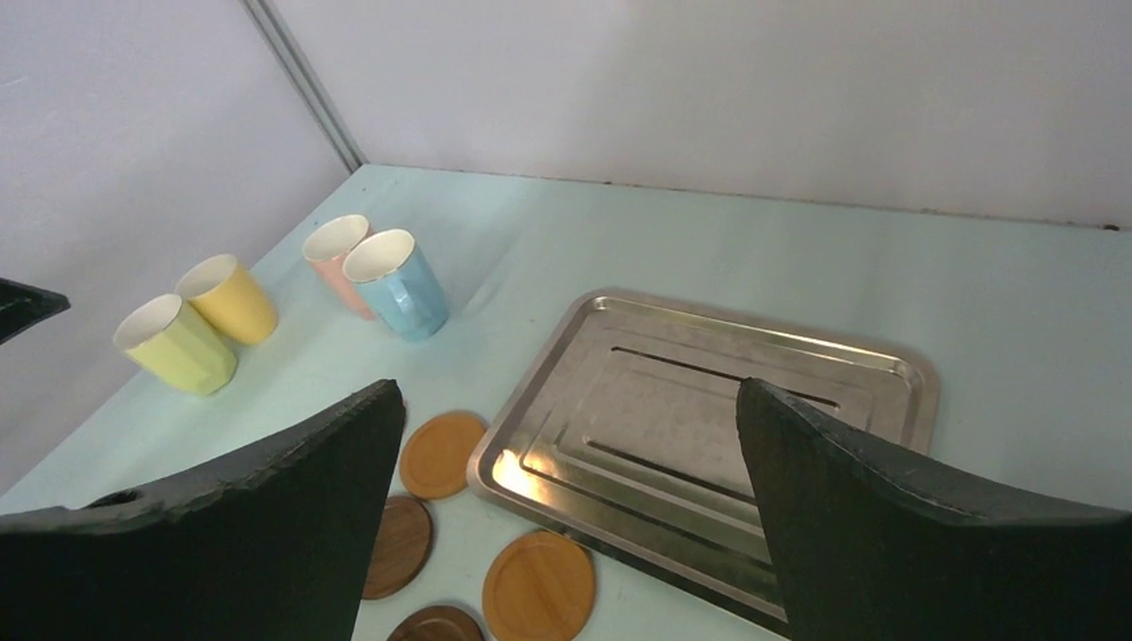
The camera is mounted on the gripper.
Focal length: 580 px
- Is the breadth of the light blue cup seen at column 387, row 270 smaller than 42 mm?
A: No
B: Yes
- A
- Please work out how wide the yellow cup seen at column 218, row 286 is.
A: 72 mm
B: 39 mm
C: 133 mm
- A
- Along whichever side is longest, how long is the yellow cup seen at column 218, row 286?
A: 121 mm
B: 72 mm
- A
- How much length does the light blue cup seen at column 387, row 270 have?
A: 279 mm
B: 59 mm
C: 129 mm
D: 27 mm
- C
